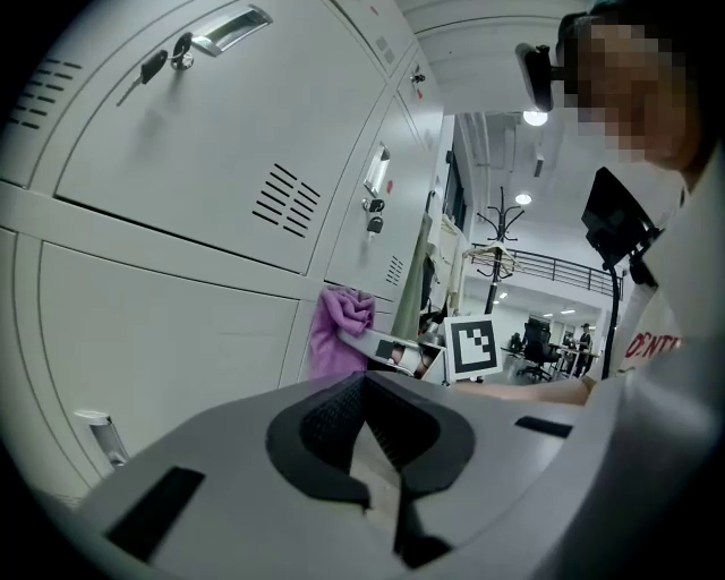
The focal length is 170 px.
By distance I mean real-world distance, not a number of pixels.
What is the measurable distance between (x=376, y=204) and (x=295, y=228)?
0.134 metres

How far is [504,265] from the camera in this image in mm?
1040

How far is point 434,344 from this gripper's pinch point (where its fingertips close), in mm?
86

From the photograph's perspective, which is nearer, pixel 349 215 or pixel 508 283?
pixel 349 215

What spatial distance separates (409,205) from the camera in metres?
0.394

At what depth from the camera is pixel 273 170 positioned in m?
0.140

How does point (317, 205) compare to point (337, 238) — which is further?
point (337, 238)

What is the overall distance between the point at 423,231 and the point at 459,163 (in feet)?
13.398

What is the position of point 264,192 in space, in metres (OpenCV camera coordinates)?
(-0.097, -0.097, 0.140)

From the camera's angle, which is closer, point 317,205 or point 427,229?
point 317,205

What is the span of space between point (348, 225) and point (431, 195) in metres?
1.165

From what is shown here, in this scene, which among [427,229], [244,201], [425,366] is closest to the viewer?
[244,201]

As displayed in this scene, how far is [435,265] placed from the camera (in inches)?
43.54

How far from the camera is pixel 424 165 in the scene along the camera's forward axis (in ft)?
1.383

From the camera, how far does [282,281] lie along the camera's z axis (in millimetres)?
182

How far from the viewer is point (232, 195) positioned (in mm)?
118

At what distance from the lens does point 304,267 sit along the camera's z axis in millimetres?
201

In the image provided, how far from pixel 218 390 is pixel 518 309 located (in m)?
7.054

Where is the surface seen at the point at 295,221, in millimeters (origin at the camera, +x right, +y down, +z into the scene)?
(-76, -78, 177)

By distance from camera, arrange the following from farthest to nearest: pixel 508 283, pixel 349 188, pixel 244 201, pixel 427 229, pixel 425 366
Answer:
1. pixel 508 283
2. pixel 427 229
3. pixel 349 188
4. pixel 425 366
5. pixel 244 201

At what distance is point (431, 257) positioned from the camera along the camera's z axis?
1.077 metres

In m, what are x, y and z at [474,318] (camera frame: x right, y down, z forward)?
(0.118, 0.030, 0.163)

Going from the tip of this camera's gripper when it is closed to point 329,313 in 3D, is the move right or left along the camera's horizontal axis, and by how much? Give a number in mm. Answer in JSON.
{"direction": "left", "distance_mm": 49}

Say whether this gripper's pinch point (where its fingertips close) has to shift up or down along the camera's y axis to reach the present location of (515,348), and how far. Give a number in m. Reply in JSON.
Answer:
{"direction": "down", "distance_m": 1.840}

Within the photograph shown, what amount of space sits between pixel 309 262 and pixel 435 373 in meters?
0.189

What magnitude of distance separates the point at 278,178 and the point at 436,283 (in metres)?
1.128

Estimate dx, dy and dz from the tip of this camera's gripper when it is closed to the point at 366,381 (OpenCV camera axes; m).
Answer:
(-0.006, 0.002, -0.013)
